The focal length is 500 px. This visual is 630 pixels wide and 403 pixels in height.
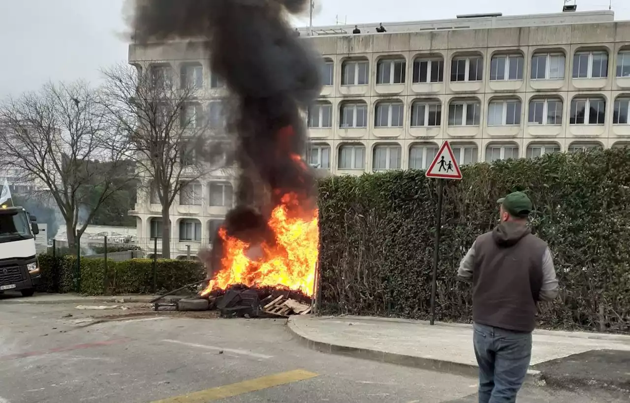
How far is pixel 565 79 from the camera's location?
2992 centimetres

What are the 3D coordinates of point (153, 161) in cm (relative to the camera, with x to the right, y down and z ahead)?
(-668, -165, 2067)

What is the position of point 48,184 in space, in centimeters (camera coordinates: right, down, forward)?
(-1186, -75, 2233)

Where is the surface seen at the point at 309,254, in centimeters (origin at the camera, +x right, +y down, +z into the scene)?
(-11, 118, 1111)

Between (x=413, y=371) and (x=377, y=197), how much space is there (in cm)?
363

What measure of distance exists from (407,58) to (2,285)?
85.8ft

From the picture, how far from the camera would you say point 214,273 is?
13.3 meters

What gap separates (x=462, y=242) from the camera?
287 inches

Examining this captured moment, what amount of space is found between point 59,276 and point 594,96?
1170 inches

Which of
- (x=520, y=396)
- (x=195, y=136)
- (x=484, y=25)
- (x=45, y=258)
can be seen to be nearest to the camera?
(x=520, y=396)

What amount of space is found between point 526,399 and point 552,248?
2.89m

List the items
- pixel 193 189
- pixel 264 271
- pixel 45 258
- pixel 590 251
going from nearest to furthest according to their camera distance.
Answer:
1. pixel 590 251
2. pixel 264 271
3. pixel 45 258
4. pixel 193 189

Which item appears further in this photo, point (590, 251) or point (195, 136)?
point (195, 136)

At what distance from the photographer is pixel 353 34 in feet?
115

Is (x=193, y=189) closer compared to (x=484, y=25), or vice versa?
(x=193, y=189)

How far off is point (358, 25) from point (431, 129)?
12.3 metres

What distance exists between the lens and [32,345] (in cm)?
733

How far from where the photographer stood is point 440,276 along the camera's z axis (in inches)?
295

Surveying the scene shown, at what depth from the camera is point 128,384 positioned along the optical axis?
16.1 ft

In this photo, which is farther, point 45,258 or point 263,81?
point 45,258

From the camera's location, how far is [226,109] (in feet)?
49.5

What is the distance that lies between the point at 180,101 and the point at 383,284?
1465 centimetres

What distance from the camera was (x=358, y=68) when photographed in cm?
3350
